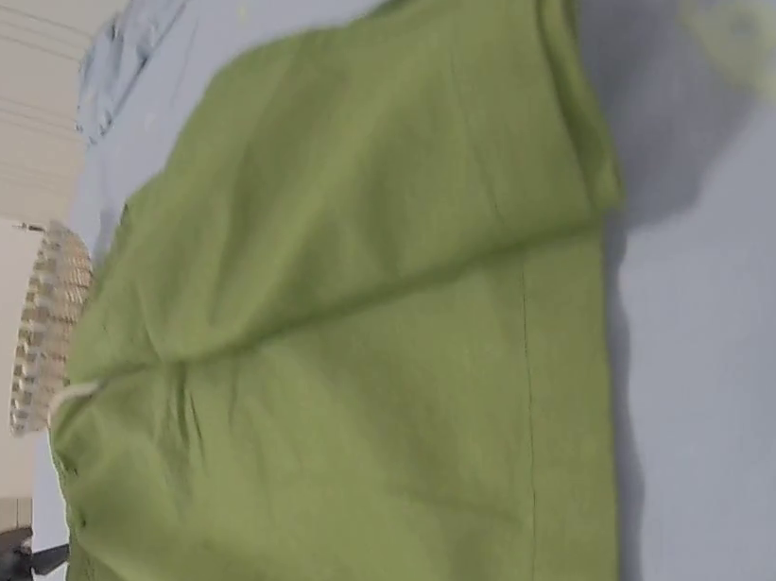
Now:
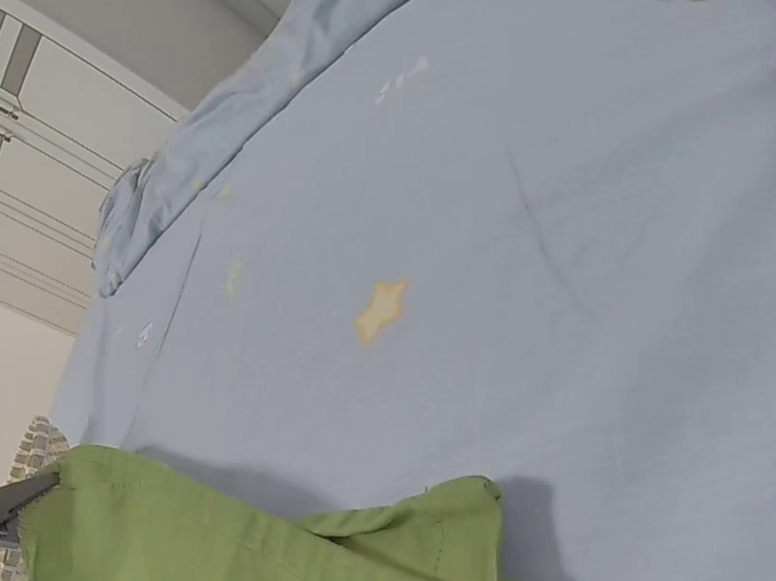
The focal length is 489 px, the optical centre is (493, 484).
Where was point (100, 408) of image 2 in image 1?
[109, 208]
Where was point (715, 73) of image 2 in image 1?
out of view
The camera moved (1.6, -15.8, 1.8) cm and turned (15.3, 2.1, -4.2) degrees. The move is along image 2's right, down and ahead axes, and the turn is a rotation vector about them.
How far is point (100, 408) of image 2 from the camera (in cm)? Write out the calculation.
In image 1: (109, 208)
Lens distortion: too large to triangulate
Estimated depth ~ 52.7 cm
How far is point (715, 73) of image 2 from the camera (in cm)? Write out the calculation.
In image 1: out of view, so can't triangulate
Estimated depth ~ 14.6 cm
